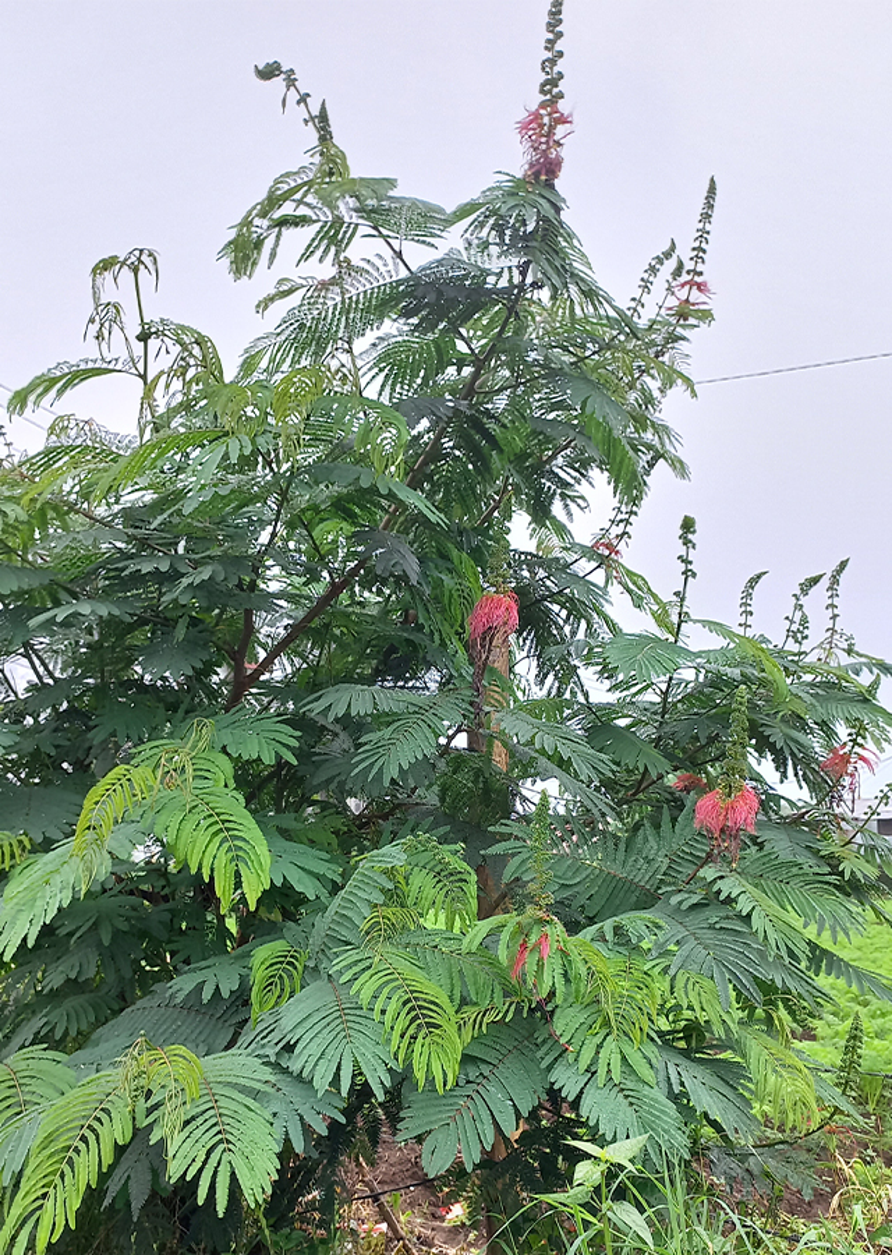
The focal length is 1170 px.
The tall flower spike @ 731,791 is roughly 6.0 centimeters across.
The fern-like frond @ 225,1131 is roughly 15.2 centimeters across.
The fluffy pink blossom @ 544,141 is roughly 6.1 centimeters across.
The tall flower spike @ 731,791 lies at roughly 136.0 centimeters from the camera.
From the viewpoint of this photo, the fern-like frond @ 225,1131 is 107.5 centimeters away.
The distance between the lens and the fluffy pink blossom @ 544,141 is 168.5 centimeters.
